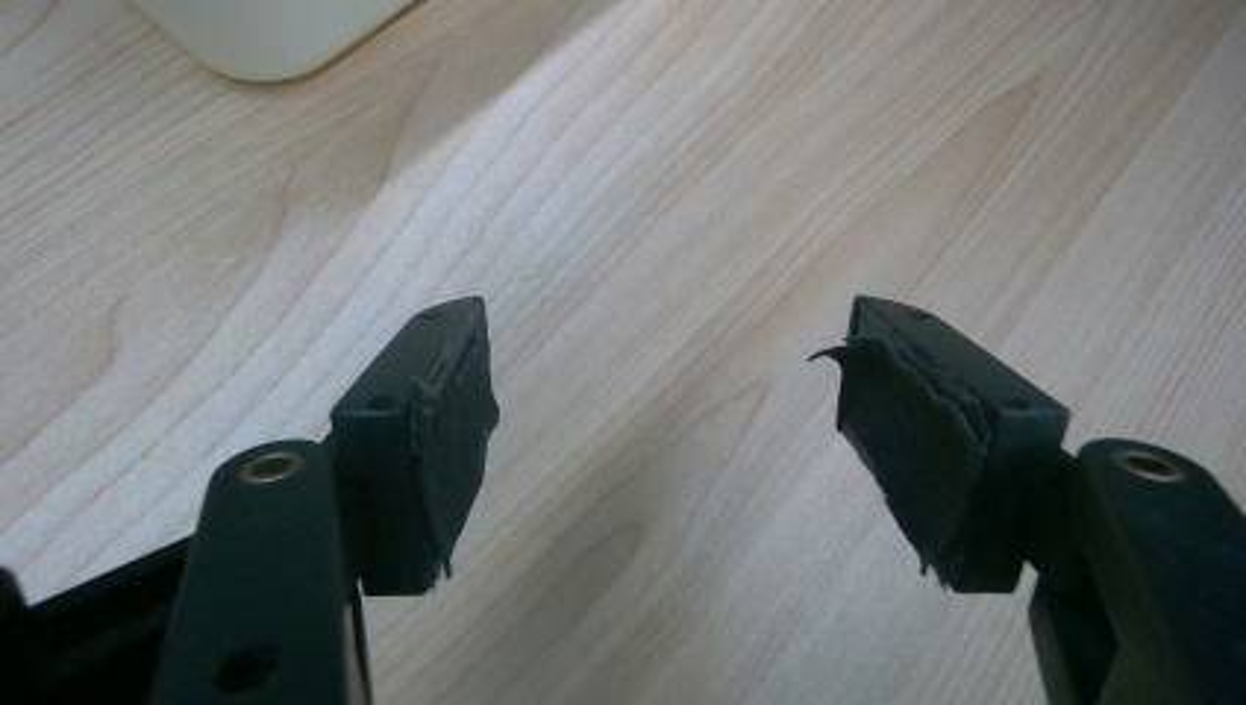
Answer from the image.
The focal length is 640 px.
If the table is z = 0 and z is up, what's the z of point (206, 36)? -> 16 millimetres
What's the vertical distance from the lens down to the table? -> 156 millimetres
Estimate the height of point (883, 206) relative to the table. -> 0 millimetres
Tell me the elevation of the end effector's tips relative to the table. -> 50 millimetres
